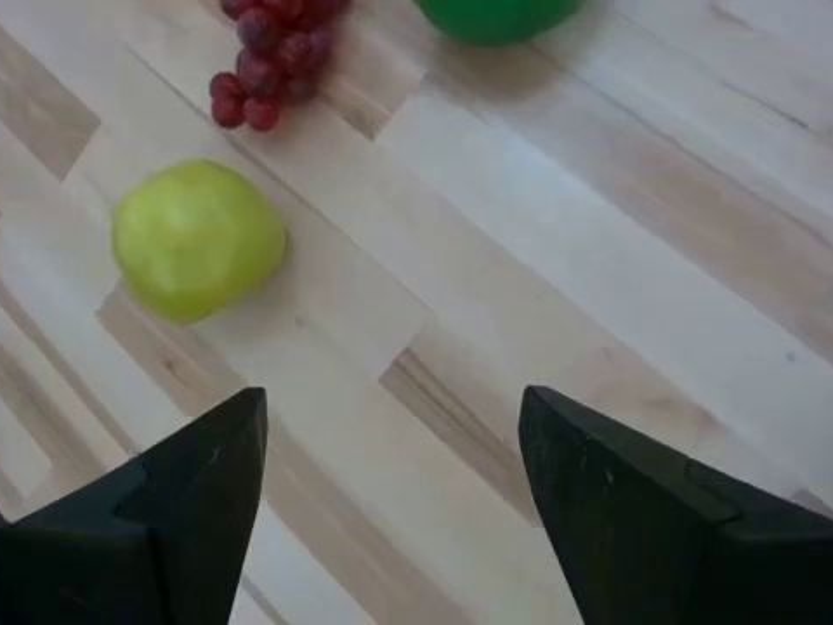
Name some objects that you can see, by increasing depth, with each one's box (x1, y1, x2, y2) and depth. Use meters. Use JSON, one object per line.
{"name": "green apple", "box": [113, 160, 286, 323], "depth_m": 0.243}
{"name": "red grape bunch", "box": [210, 0, 351, 132], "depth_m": 0.259}

